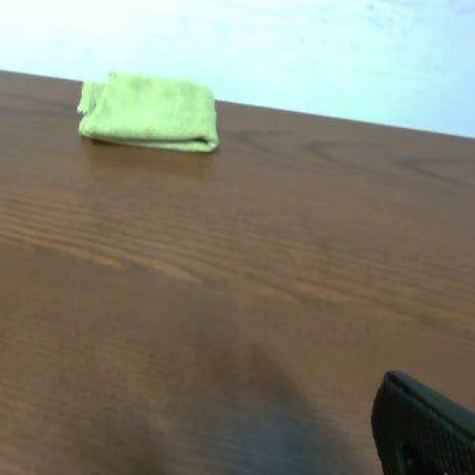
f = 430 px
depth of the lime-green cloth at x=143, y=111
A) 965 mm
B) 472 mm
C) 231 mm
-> B
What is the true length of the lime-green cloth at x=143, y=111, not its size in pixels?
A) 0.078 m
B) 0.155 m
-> B
